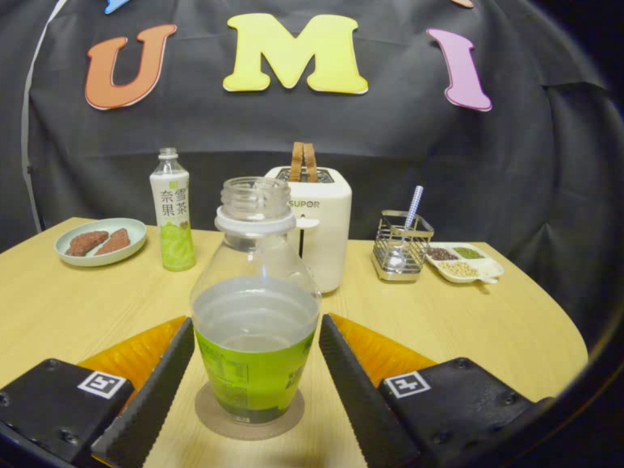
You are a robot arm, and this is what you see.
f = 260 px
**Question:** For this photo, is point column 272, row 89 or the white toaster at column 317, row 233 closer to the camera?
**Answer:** The white toaster at column 317, row 233.

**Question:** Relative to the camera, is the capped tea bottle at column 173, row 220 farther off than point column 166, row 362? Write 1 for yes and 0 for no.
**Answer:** 1

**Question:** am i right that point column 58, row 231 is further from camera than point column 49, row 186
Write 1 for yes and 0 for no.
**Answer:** 0

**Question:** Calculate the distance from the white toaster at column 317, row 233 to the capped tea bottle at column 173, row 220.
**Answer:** 20.9cm.

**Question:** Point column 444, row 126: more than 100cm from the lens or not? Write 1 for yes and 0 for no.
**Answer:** 0

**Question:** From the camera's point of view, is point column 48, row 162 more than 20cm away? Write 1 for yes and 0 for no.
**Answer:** 1

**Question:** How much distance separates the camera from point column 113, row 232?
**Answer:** 43.8cm.

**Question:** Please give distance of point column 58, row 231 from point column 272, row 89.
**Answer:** 67.8cm.

